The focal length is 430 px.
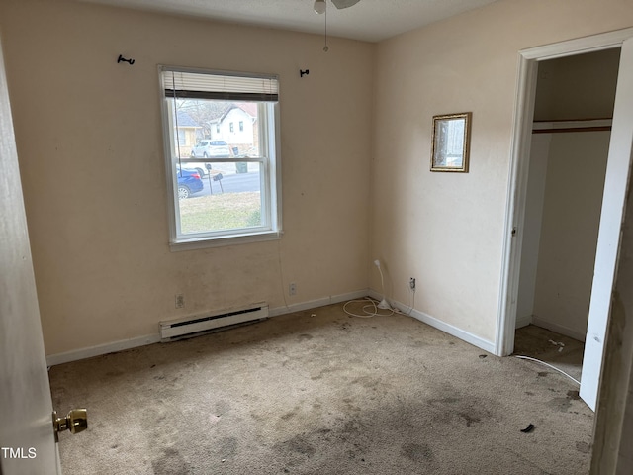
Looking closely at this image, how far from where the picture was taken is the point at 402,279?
13.4 feet

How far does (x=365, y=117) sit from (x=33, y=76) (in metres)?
2.67

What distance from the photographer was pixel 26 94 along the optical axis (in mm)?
2752

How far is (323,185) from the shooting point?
13.2ft

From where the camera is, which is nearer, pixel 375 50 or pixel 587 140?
pixel 587 140

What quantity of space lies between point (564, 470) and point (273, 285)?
2554 mm

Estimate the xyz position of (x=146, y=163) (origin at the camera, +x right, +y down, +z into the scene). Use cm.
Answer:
(-127, -55, 320)

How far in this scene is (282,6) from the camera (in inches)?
116

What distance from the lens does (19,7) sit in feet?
8.71

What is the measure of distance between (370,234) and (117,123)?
8.28 ft

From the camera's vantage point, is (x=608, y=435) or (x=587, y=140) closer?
(x=608, y=435)

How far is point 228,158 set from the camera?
357 cm

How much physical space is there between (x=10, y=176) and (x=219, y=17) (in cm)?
296

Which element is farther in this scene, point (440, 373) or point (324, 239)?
point (324, 239)

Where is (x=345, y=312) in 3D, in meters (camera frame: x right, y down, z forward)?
(0.28, 0.71, 4.08)

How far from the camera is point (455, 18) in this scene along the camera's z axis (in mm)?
3221

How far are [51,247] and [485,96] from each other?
128 inches

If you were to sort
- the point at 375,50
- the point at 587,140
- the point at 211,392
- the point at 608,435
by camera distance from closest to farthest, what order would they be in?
the point at 608,435 < the point at 211,392 < the point at 587,140 < the point at 375,50

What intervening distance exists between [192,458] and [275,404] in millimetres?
601

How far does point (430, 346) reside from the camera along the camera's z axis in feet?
11.1

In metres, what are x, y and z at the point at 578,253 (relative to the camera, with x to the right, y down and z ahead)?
(2.12, 0.13, 3.46)

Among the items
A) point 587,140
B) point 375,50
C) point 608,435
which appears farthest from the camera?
point 375,50

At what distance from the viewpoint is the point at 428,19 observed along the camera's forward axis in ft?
10.8
